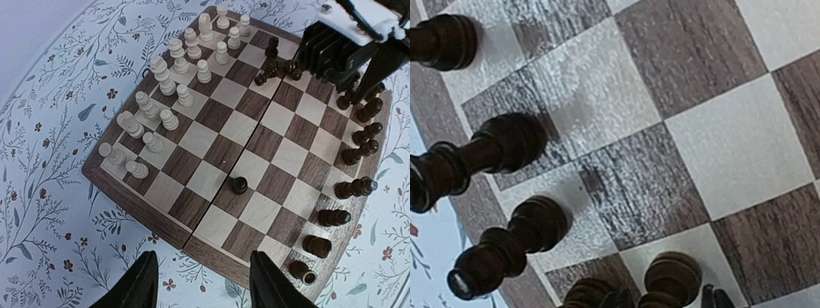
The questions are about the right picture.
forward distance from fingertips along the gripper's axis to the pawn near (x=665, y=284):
6 millimetres
